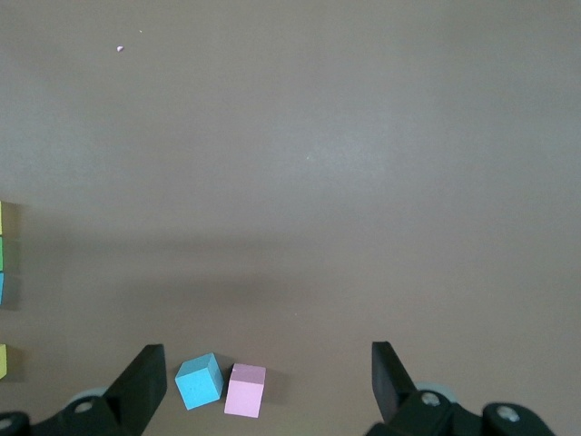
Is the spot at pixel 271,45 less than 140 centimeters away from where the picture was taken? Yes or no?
Yes
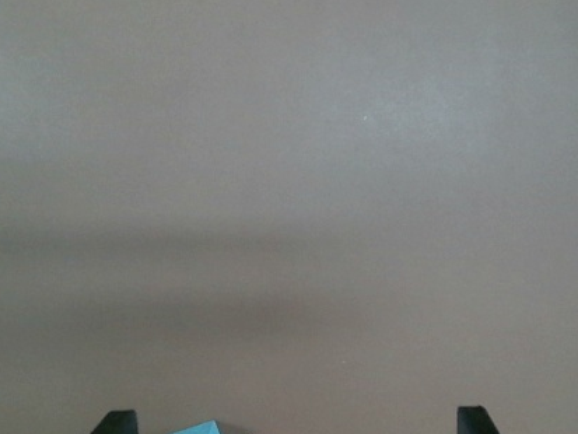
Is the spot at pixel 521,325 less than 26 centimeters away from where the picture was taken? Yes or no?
No
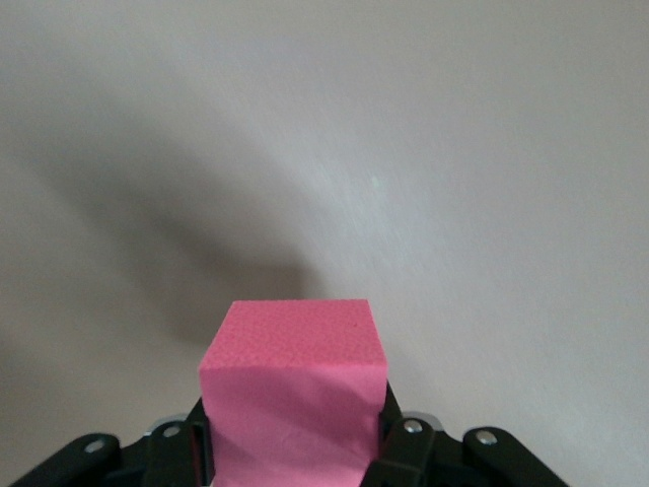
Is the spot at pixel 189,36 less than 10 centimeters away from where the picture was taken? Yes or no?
No
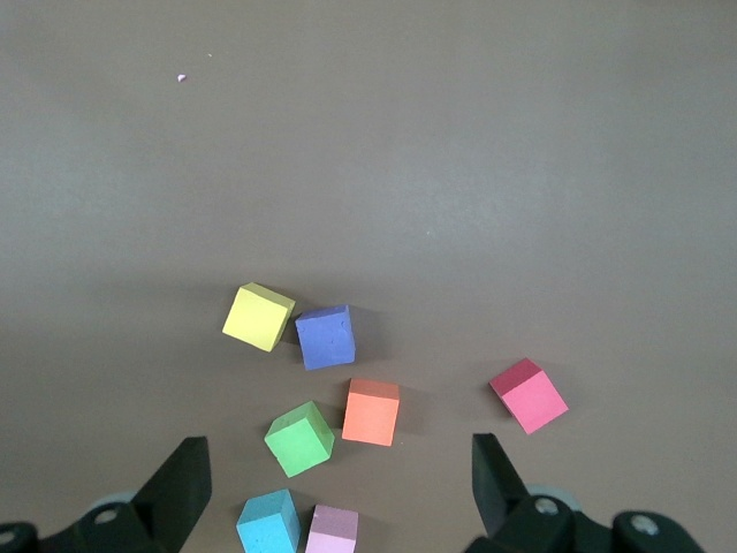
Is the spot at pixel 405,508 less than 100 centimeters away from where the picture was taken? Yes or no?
Yes
